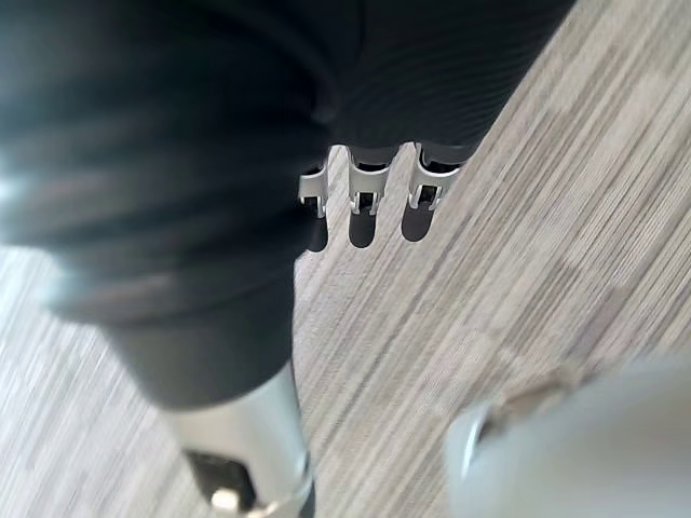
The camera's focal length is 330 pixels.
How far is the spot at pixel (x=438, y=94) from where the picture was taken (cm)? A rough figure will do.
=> That's 8 centimeters.
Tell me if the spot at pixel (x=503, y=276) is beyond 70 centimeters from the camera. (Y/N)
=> N
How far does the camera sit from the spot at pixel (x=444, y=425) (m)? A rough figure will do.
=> Close to 0.52 meters.
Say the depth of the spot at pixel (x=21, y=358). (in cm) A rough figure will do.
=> Its depth is about 75 centimeters.
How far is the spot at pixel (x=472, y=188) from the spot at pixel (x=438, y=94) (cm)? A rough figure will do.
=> It comes to 52 centimeters.
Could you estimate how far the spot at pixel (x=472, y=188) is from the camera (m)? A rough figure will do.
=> Roughly 0.55 meters from the viewpoint.
